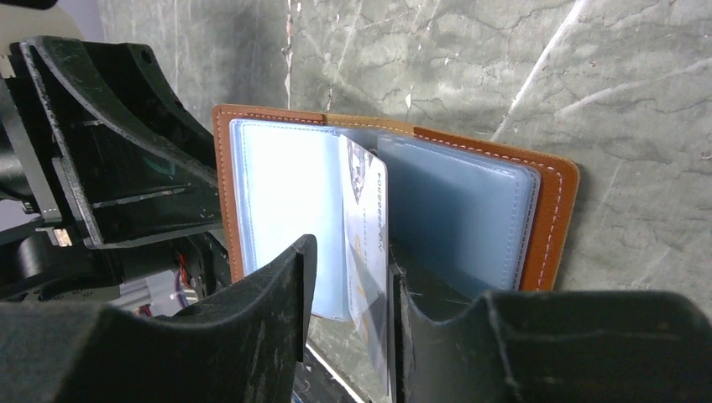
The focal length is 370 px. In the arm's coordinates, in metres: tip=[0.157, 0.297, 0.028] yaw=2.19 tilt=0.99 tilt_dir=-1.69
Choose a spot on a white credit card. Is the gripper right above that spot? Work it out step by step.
White credit card: pixel (365, 210)
Where the gripper would land: (348, 245)
Error right in the image: about 0.020 m
Error up in the image: about 0.021 m
Image right, in the arm's axes = (cos(yaw), sin(yaw)) = (cos(2.19), sin(2.19)) = (-0.580, 0.814)
Image up, in the arm's axes = (-sin(yaw), cos(yaw)) = (-0.814, -0.580)
Move = error right * image right + error up * image up = 0.020 * (-0.580, 0.814) + 0.021 * (-0.814, -0.580) = (-0.029, 0.004) m
Target = tip + move = (0.157, 0.297) + (-0.029, 0.004) = (0.128, 0.301) m
Distance to move = sqrt((-0.029)^2 + 0.004^2) = 0.029 m
Lined up (within 0.02 m)? 0.029 >= 0.02, so no
